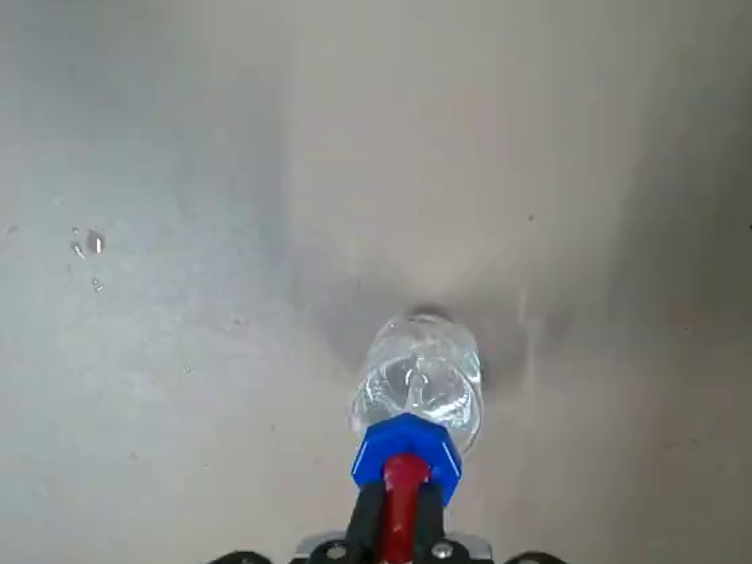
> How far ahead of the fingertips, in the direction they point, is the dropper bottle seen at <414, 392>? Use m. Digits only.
0.045
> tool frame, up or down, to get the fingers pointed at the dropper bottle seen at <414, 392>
up
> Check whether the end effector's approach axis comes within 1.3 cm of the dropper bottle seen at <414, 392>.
no
